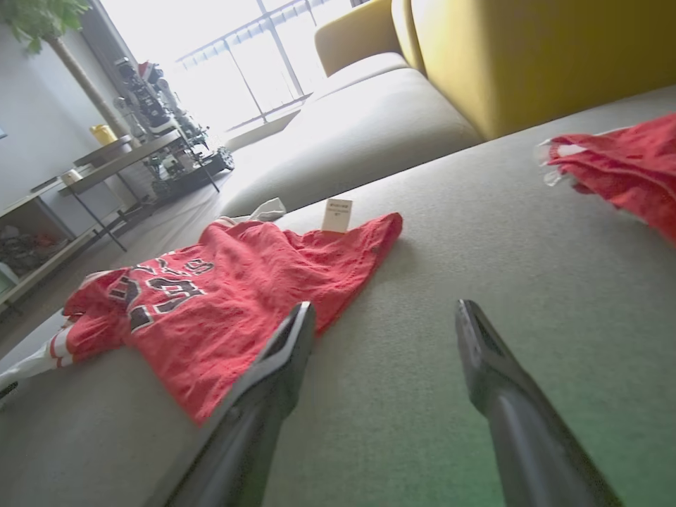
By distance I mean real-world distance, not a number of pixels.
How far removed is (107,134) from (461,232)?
9.928 feet

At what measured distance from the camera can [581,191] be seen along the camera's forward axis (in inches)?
8.25

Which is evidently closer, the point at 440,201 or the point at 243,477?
the point at 243,477

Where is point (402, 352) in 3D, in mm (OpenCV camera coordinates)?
(36, 54, 190)

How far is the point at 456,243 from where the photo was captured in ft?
0.796

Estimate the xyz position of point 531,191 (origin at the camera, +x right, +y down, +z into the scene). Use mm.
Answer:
(151, -48, 256)

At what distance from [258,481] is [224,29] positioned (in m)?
3.589

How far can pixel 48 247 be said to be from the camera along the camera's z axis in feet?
7.204

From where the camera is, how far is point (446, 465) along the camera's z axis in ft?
0.454

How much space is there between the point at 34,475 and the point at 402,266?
0.292 metres

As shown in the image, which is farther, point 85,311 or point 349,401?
point 85,311

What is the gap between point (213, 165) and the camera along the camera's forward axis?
2.637 metres

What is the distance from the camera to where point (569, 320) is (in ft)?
0.523

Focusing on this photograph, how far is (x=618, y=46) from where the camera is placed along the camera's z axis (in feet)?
1.292

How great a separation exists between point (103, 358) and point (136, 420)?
12.1 centimetres

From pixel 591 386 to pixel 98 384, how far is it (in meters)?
0.346

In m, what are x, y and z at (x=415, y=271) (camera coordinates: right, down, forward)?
(0.054, 0.012, 0.238)

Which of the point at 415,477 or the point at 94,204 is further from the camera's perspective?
the point at 94,204

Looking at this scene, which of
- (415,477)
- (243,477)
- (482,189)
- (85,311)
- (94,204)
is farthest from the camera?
(94,204)

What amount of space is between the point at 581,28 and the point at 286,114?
10.248 ft

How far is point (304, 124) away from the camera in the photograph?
1.107 metres

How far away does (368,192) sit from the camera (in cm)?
39.3

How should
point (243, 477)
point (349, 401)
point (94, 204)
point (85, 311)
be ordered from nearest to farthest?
point (243, 477), point (349, 401), point (85, 311), point (94, 204)
